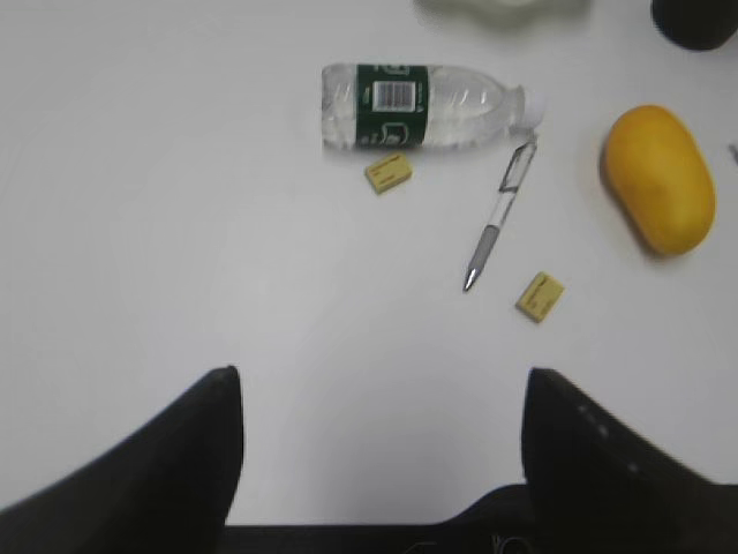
Of the two, the surface at (167, 412) and the surface at (105, 178), which is closest to the camera? The surface at (167, 412)
how far apart the surface at (106, 87) and the surface at (105, 178)
In m, please. No need to be exact. ~0.08 metres
Tell me the distance from the camera to the surface at (106, 87). In m, please. No need to be exact. ~0.47 metres
Q: distance between the surface at (609, 323) and the surface at (114, 416) (m)? No need to be exact. ~0.36 metres
what depth is the surface at (114, 416) at
In m, please. No need to be exact. ~0.39 metres
0.7 metres — is the surface at (684, 260) closer than that to the camera? Reply YES or NO. YES
Work out how far the surface at (609, 323) is from the camera's viewpoint. In m, please. No need to be exact. ~0.43 metres
